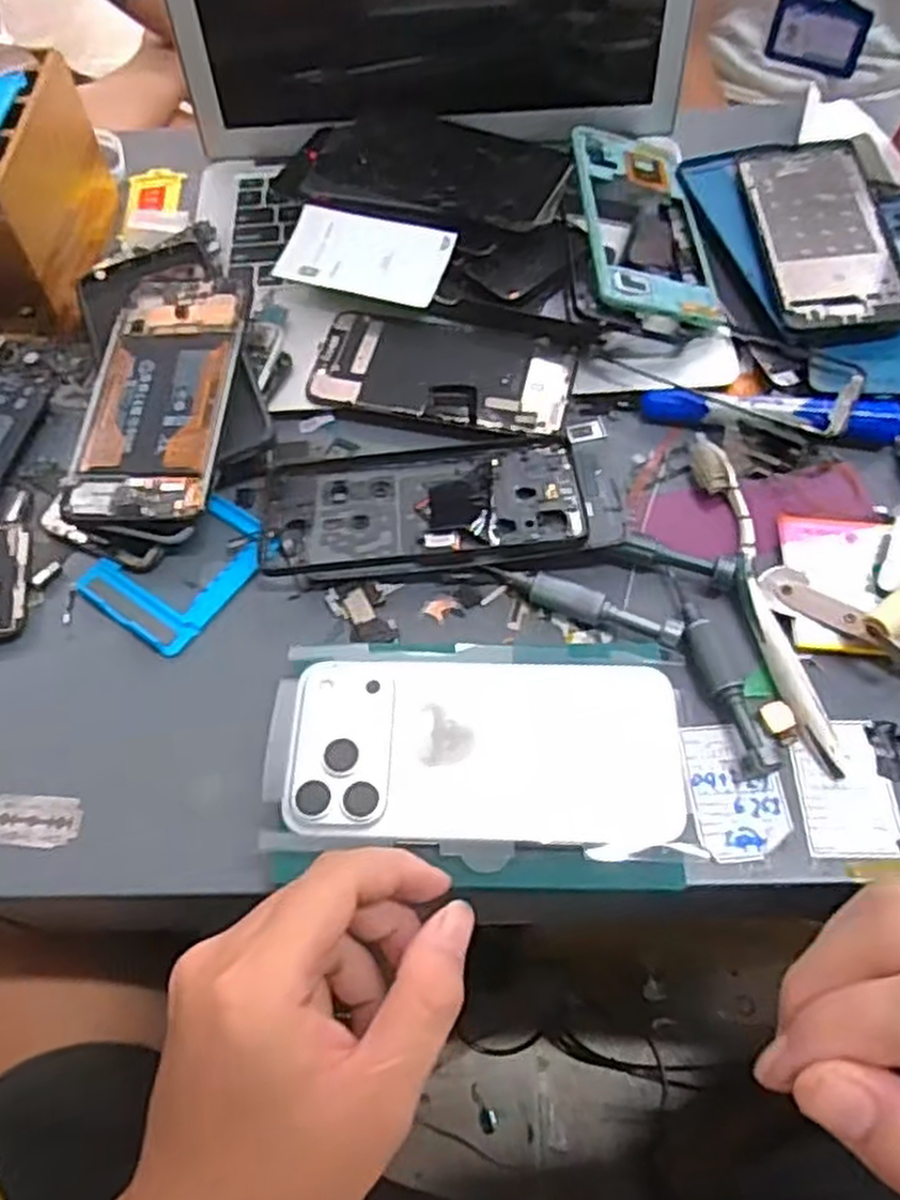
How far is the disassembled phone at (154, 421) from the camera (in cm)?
43.8
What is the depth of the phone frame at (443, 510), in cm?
42.8
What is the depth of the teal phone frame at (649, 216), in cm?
50.3
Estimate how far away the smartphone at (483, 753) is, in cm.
34.3
